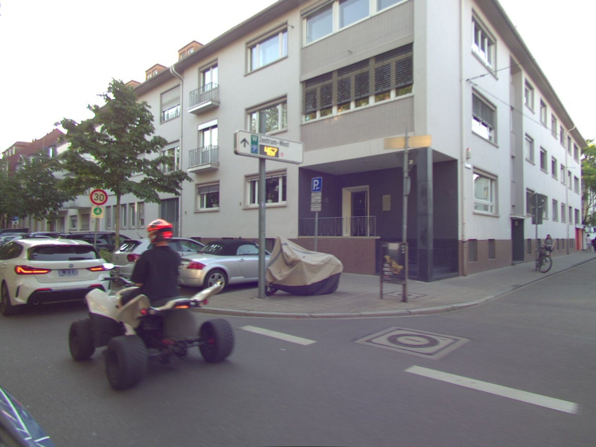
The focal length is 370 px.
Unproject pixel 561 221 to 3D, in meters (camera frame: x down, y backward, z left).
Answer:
(-0.16, -28.29, -20.37)

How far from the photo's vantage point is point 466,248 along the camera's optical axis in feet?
42.6

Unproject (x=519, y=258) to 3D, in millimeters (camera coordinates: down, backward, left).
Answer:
(1844, -19687, -11900)

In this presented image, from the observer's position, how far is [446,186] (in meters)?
13.2

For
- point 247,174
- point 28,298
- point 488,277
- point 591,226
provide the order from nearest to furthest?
point 28,298
point 488,277
point 247,174
point 591,226

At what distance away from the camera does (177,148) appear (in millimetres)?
21775

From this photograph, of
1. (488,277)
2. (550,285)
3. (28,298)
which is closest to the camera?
(28,298)

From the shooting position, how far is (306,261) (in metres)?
8.44

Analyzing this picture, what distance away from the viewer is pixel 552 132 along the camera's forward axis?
91.4 feet

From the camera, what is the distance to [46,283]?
6763 mm

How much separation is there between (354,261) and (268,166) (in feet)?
19.2

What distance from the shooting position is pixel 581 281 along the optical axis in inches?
485

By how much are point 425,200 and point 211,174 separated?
34.7ft

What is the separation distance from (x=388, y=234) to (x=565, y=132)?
26.0m

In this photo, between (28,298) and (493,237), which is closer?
(28,298)

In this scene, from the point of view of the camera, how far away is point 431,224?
11203 mm

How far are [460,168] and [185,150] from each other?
14350mm

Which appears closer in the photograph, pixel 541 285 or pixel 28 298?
pixel 28 298

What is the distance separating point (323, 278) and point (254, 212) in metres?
8.45

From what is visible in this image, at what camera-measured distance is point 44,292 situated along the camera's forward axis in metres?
6.69

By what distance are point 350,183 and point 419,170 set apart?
3.17 m

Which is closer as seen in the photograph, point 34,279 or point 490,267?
point 34,279

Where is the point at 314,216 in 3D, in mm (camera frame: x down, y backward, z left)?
(-268, -15496, -676)
